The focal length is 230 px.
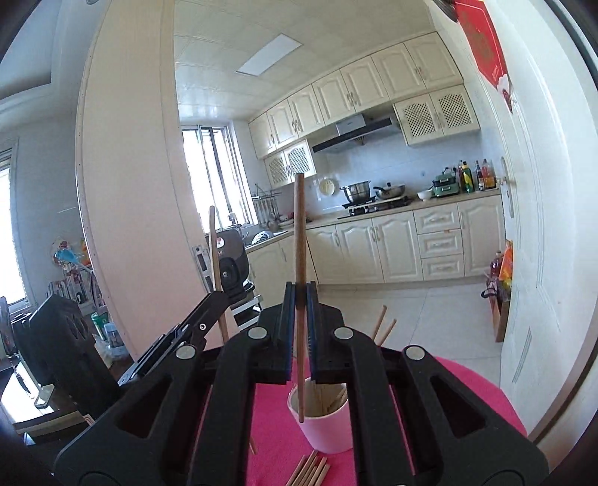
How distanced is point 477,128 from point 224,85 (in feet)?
7.94

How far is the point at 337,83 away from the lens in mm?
2054

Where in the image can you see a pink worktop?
(489, 394)

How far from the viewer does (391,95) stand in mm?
1786

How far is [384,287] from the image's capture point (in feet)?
7.37

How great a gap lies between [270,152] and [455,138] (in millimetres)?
2223

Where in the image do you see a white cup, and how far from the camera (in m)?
(329, 426), 0.196 m

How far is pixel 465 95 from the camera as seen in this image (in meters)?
1.42

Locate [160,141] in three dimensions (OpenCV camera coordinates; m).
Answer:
(-0.349, -0.226, 0.469)

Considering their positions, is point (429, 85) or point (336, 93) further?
point (336, 93)

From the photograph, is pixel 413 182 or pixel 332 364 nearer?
pixel 332 364

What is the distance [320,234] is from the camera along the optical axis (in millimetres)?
2525

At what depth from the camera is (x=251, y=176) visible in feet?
9.58

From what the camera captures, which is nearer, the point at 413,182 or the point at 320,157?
the point at 413,182

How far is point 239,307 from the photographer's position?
3.295 feet

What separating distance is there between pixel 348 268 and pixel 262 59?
7.402 feet

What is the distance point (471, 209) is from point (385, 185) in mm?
1084

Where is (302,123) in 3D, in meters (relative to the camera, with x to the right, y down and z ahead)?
(0.028, -1.246, 2.457)

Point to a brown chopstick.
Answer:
(300, 232)

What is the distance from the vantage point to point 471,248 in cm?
156.2
